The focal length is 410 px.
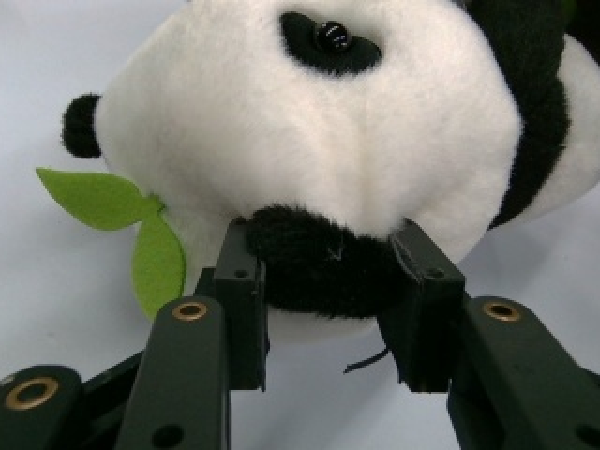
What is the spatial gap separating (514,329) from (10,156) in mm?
200

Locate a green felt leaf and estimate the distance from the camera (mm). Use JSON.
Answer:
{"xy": [158, 263], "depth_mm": 118}

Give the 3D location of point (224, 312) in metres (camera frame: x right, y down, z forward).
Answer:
(-0.013, 0.015, 0.070)

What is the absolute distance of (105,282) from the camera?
0.505 ft

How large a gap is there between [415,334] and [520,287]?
184mm

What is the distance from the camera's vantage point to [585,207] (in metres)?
0.31

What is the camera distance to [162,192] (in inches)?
4.99

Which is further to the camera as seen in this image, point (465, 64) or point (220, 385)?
point (465, 64)

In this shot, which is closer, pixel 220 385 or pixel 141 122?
pixel 220 385

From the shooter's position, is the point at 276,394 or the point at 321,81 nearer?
the point at 321,81

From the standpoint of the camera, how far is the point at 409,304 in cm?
8.0

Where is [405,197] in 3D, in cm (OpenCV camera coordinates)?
(2.9, -0.7, 11.1)

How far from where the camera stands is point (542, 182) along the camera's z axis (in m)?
0.14

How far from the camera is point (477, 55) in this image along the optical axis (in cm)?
11.0

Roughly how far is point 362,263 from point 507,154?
61 millimetres

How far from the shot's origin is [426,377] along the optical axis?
81 mm

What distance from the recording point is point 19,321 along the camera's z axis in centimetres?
13.5

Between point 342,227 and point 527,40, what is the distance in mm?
77
